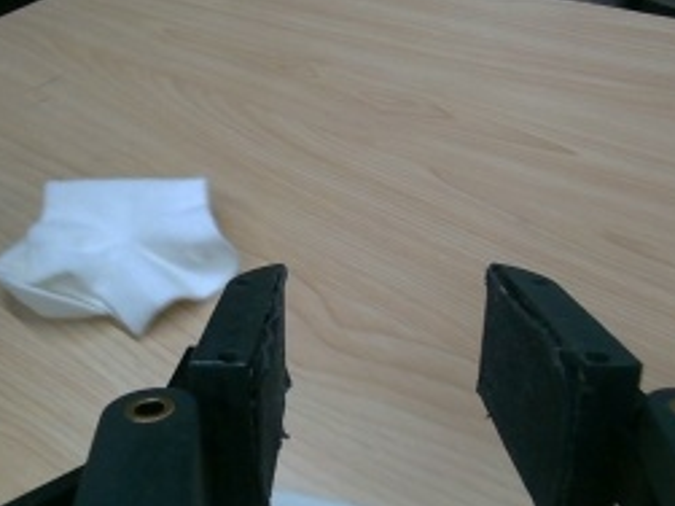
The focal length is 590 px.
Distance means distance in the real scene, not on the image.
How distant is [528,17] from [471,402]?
328 mm

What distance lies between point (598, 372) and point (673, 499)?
0.015 m

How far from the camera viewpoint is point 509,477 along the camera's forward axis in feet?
0.603

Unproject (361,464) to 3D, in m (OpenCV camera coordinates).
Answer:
(0.008, 0.070, 0.191)

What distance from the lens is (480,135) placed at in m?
0.323

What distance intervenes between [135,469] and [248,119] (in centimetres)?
31.5

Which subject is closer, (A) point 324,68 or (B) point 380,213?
(B) point 380,213

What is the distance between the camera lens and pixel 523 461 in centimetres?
8.3

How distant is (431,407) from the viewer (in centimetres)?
20.4

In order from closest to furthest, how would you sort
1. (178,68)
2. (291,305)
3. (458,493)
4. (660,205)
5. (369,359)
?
(458,493)
(369,359)
(291,305)
(660,205)
(178,68)

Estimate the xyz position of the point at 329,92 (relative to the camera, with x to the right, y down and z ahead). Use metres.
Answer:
(-0.005, -0.100, 0.370)

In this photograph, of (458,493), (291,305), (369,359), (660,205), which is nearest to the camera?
(458,493)

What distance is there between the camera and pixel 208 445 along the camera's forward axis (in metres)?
0.072

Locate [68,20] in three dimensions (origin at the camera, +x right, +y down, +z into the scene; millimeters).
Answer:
(-225, -194, 492)

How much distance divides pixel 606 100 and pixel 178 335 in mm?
270

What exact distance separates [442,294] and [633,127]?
163 millimetres

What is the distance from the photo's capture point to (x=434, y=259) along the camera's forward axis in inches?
10.10

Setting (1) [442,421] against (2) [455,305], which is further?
(2) [455,305]

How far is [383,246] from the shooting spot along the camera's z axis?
0.872ft

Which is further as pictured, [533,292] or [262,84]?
[262,84]

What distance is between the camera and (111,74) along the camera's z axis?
41.4cm

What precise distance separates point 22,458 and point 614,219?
261 millimetres

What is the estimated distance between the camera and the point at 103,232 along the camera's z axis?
0.855 feet
